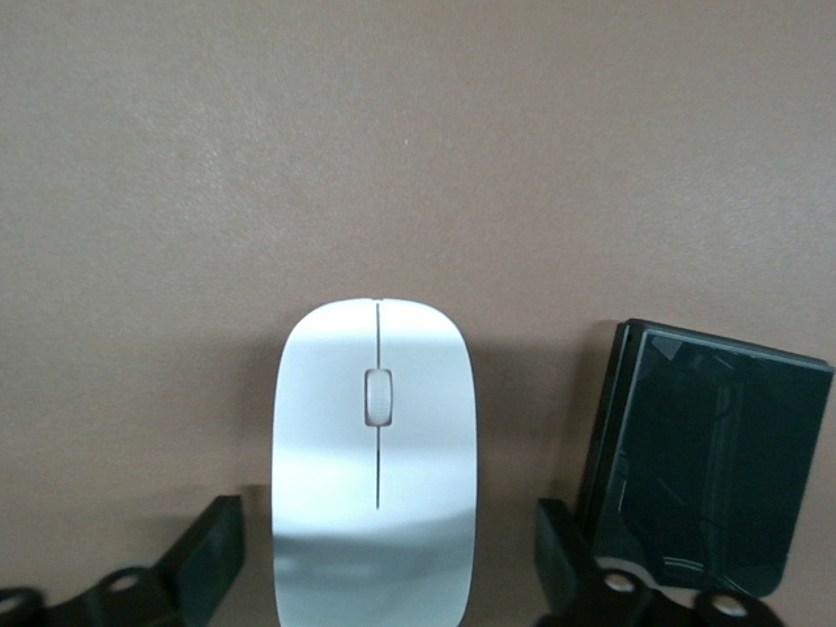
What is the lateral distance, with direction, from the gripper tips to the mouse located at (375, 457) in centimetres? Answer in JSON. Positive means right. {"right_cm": -0.3}
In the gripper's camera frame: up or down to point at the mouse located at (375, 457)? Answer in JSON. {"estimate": "up"}
